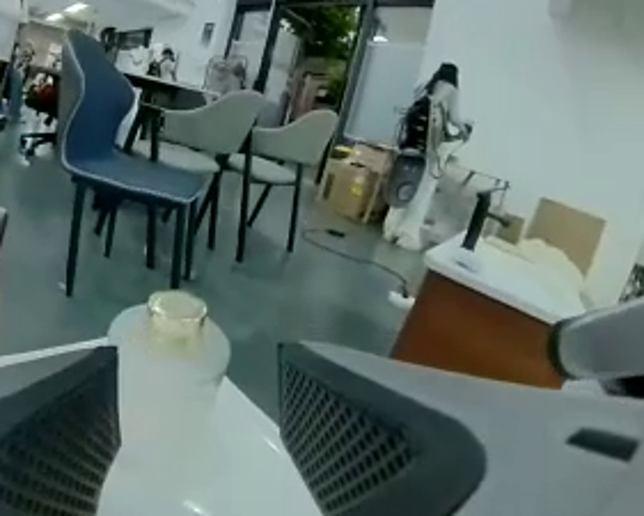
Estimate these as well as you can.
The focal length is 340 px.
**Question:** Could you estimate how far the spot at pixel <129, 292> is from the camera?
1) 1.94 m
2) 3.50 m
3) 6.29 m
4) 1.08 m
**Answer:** 4

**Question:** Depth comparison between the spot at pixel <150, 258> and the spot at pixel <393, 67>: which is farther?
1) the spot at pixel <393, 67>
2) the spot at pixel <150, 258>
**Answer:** 1

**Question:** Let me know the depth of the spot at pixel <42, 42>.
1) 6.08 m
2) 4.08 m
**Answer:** 2

